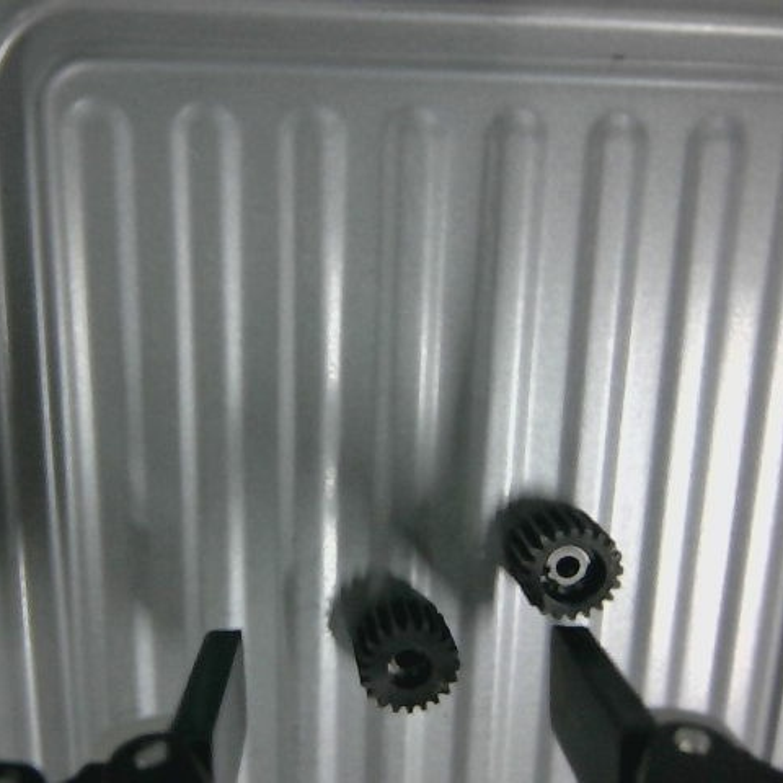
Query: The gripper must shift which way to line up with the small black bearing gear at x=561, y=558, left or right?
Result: Right!
